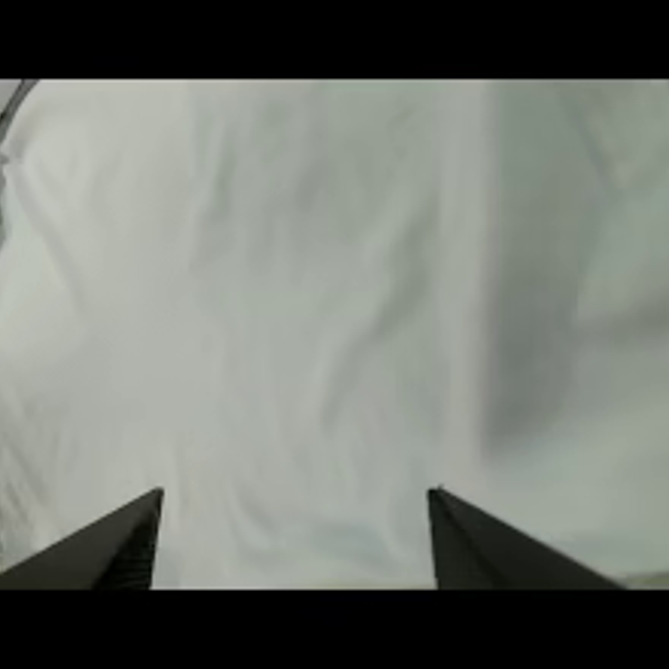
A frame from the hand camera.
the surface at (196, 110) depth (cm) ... 32
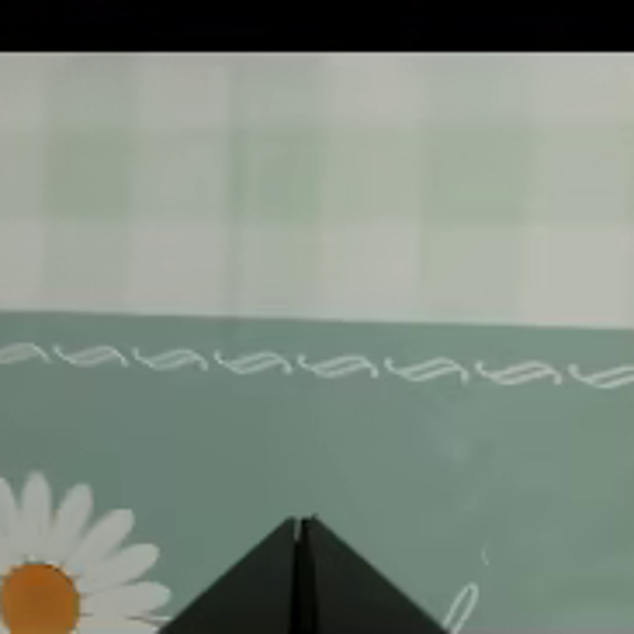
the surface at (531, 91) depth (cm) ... 33
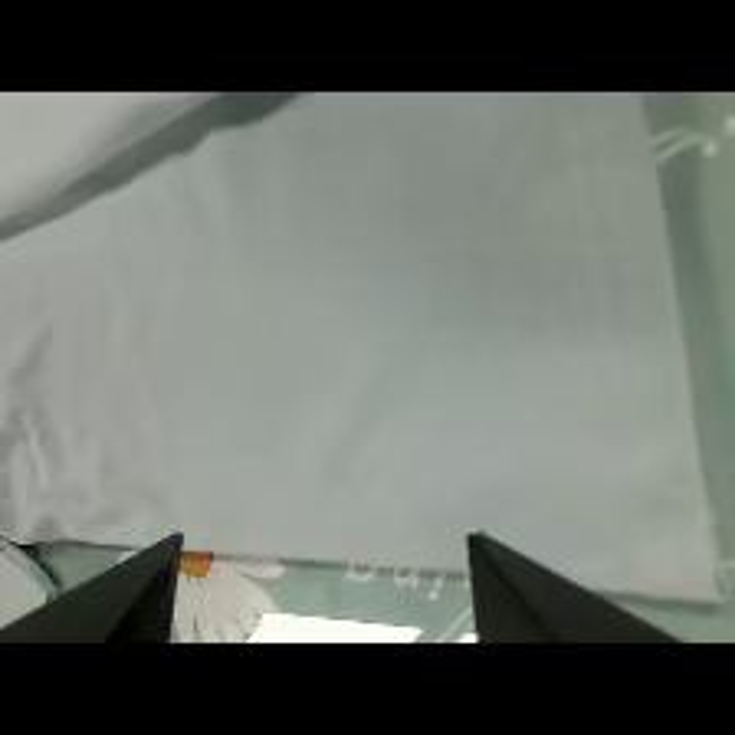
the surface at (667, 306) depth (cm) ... 21
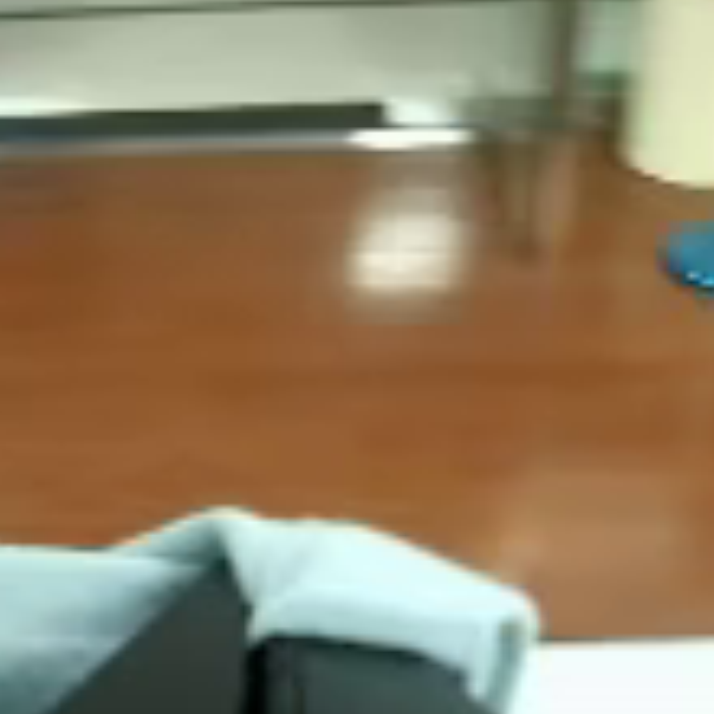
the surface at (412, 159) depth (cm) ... 146
